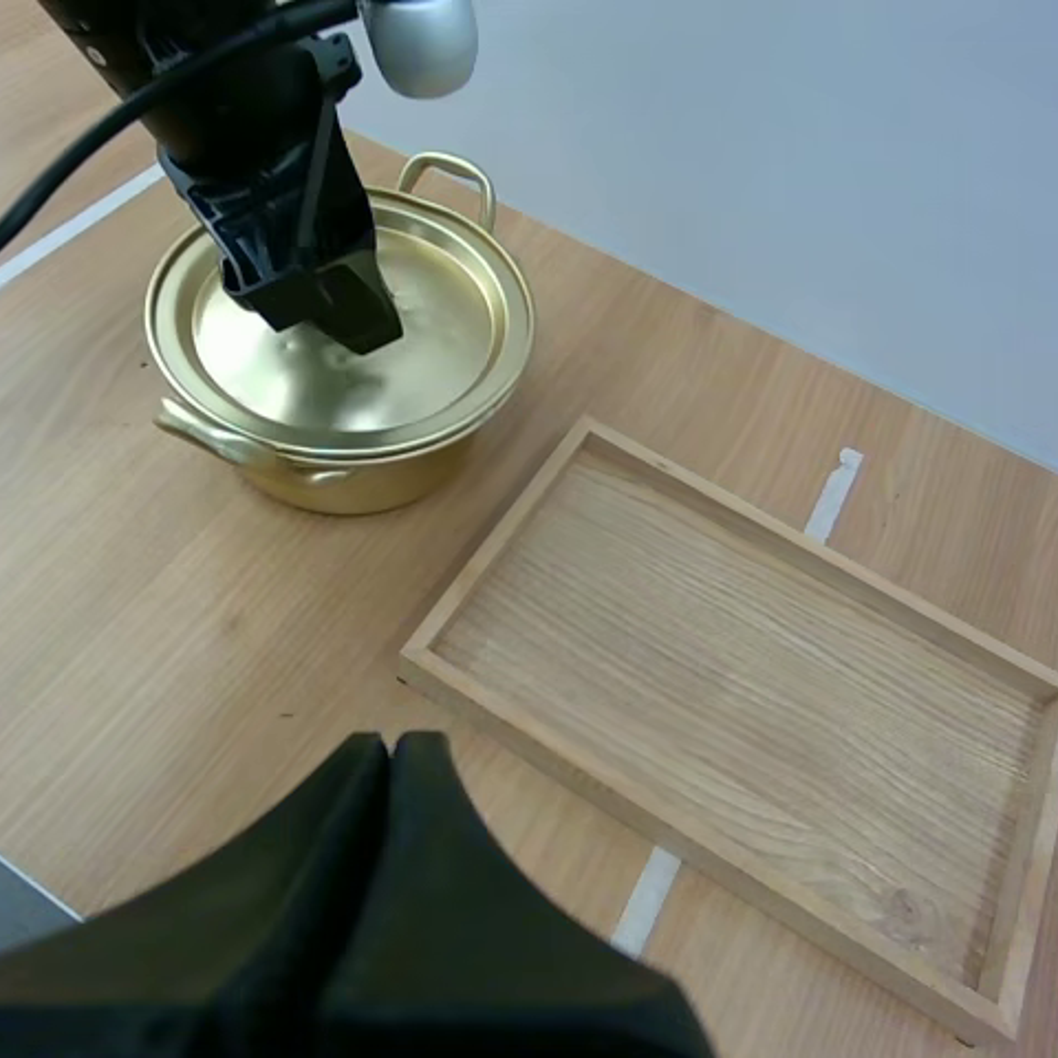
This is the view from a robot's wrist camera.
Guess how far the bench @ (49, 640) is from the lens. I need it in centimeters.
About 35.7 centimeters.
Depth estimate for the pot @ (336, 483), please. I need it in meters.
About 0.369 meters.
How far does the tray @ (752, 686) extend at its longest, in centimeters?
About 25.9 centimeters.
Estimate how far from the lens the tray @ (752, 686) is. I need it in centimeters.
About 37.6 centimeters.
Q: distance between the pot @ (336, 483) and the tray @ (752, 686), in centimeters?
About 20.3 centimeters.
